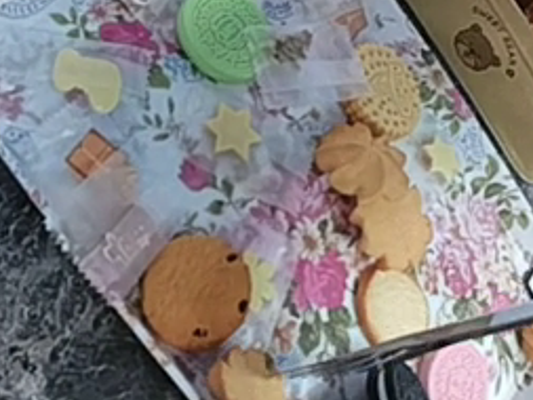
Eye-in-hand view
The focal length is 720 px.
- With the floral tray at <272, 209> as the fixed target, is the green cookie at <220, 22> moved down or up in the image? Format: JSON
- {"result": "down"}
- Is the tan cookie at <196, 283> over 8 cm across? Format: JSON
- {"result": false}
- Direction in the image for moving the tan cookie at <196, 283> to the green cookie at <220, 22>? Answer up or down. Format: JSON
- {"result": "up"}
